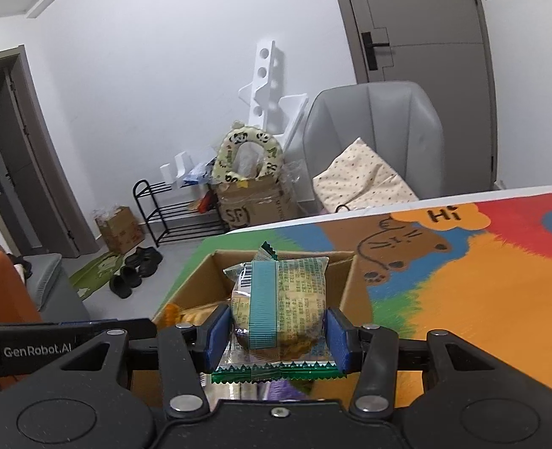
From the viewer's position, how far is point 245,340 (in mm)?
124

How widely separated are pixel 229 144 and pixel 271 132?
30.2 cm

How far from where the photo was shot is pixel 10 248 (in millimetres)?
1576

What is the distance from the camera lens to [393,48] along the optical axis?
1.51 metres

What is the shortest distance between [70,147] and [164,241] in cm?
118.6

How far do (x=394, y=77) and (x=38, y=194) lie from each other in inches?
114.73

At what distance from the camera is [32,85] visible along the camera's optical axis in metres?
1.86

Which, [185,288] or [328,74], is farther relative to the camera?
[328,74]

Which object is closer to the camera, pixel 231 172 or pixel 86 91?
pixel 231 172

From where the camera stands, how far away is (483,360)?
68 millimetres

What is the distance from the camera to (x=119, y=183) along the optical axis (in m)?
2.30

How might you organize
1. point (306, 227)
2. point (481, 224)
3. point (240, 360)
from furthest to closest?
point (306, 227) > point (481, 224) > point (240, 360)

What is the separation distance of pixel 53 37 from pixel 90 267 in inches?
77.34

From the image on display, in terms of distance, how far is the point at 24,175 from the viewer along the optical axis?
85.53 inches

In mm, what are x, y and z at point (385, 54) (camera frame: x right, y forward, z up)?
(614, 1539, 964)

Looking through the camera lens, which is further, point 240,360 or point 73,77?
point 73,77

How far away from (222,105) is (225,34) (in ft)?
1.49

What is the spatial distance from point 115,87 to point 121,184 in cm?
77.3

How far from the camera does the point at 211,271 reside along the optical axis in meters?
0.32

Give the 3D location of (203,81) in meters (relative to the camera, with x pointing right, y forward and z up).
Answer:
(-0.454, 1.813, 0.895)

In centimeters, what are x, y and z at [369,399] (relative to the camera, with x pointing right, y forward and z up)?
(2.0, 5.7, -3.6)

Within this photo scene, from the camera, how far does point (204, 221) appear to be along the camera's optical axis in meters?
2.20

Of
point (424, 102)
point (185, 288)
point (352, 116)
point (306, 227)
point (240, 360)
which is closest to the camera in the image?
point (240, 360)
